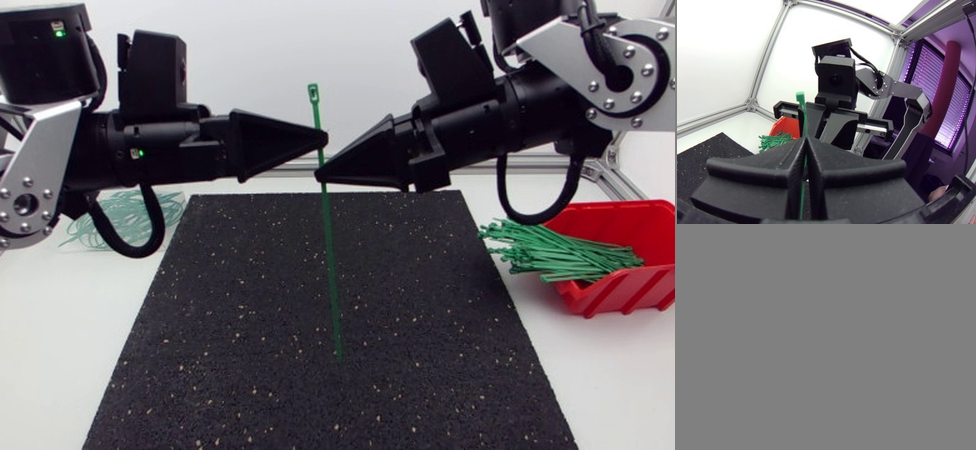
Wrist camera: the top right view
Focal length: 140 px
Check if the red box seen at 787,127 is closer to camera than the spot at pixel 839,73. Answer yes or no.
no

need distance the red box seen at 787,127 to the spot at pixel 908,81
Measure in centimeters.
249.5 cm

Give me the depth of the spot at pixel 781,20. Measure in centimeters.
68.1 cm

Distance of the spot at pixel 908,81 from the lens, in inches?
92.2 in

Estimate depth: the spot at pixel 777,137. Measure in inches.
21.5 in

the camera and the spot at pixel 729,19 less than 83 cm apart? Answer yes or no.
yes

